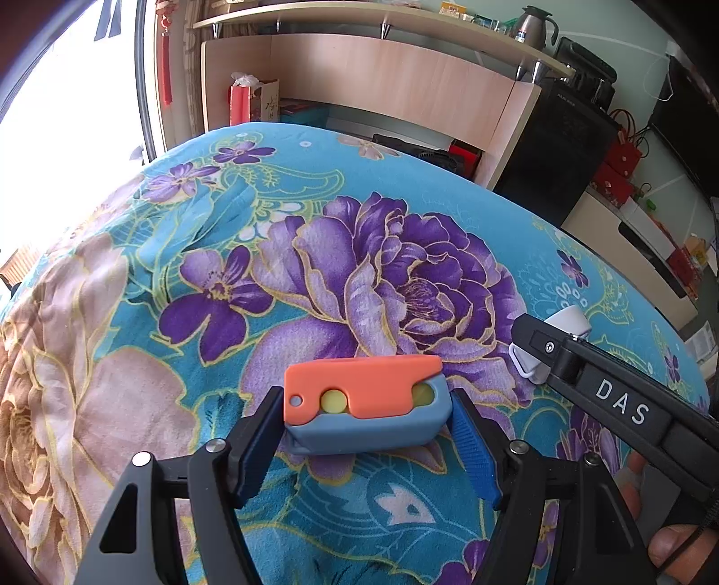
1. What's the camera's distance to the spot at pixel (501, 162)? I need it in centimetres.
Roughly 69.0 centimetres.
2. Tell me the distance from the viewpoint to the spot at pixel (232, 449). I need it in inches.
2.8 inches from the camera.
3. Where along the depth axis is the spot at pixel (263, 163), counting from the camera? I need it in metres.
I'd say 0.229 metres.
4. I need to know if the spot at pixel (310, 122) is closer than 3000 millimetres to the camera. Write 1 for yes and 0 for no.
1
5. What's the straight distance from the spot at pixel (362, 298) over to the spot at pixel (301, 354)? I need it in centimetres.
I get 5.0 centimetres.
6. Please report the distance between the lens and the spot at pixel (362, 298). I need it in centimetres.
16.0 centimetres.
